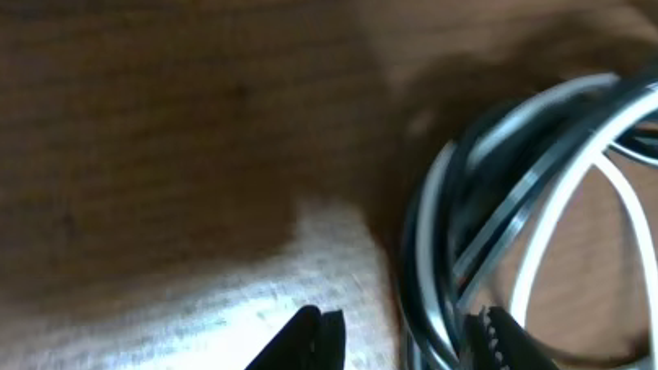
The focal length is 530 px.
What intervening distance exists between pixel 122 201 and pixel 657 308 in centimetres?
13.7

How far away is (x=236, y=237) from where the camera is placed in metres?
0.110

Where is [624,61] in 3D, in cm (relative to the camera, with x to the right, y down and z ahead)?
(7.4, -3.1, 12.3)

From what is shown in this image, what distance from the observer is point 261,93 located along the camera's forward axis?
0.343 ft

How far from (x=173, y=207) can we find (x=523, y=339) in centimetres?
6.8

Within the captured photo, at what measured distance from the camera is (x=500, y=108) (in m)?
0.110

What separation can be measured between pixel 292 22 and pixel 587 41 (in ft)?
0.234

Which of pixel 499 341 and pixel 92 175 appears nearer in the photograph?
pixel 499 341

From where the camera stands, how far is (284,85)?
105 millimetres

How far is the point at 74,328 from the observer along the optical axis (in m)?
0.107

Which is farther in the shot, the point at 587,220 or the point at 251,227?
the point at 587,220

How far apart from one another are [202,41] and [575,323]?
0.386 ft

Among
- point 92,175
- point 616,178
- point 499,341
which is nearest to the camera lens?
point 499,341

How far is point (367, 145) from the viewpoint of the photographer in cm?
11.2

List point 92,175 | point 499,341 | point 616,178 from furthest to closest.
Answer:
point 616,178 > point 92,175 > point 499,341

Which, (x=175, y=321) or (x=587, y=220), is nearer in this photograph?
(x=175, y=321)

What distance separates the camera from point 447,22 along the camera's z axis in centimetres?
11.0

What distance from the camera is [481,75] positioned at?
0.115m

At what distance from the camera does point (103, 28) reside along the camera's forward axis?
0.314 feet

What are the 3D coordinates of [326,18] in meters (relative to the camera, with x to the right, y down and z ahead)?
(0.000, -0.033, 0.104)

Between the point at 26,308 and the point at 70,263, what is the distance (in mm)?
11

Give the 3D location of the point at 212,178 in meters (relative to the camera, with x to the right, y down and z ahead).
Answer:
(-0.022, -0.001, 0.106)

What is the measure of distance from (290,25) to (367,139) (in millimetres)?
28
